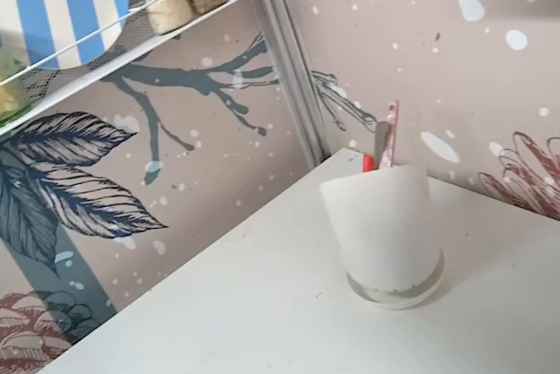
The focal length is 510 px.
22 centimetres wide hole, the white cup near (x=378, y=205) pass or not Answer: Yes.
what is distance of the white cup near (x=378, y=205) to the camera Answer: 52 centimetres.
